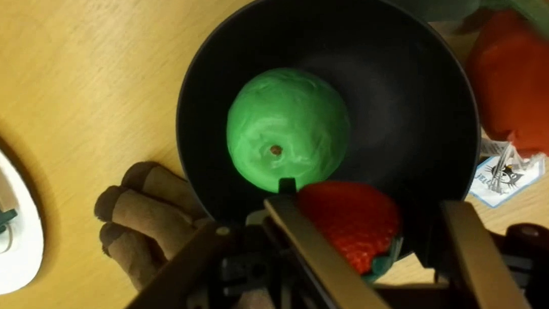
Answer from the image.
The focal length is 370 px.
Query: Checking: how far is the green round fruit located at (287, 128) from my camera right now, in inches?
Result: Roughly 8.1 inches.
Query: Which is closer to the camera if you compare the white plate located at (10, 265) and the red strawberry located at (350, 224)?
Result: The red strawberry.
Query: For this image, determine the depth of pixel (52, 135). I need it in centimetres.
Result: Roughly 34.3 centimetres.
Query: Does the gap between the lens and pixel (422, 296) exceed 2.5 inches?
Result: Yes.
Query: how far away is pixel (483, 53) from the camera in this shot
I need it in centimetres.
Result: Roughly 18.8 centimetres.
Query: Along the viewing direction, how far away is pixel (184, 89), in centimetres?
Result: Roughly 21.4 centimetres.
